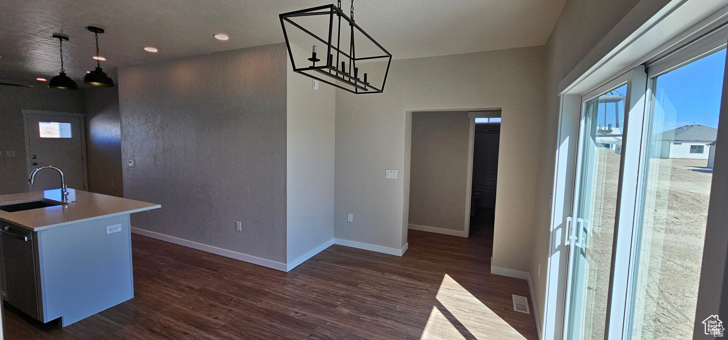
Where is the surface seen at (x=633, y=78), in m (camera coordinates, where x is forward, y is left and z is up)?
(1.35, -1.14, 0.38)

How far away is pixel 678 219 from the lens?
41.6 inches

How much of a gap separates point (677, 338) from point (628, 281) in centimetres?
37

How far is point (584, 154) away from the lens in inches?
83.5

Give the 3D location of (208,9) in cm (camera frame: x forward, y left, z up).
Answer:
(259, 126, 130)

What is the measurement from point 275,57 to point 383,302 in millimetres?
2803

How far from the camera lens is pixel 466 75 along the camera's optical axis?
3664 millimetres

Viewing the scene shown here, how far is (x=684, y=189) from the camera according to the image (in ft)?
3.38

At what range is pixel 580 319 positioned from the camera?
6.82ft

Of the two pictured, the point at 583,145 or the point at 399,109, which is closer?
the point at 583,145

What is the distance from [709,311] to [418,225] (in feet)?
15.8

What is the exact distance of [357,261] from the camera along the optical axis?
13.2ft

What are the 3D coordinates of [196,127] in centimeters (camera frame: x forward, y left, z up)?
(412, 216, 55)

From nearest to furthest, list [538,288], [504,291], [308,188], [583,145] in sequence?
[583,145] → [538,288] → [504,291] → [308,188]

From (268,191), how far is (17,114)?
232 inches

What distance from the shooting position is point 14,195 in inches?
132

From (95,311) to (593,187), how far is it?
13.0 feet

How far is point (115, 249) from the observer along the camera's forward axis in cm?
286

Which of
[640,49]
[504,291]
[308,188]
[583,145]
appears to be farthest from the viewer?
[308,188]

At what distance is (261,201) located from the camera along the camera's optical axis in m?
3.78

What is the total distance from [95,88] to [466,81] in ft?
24.5

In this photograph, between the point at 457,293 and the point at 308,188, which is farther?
the point at 308,188

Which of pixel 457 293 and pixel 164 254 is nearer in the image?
pixel 457 293
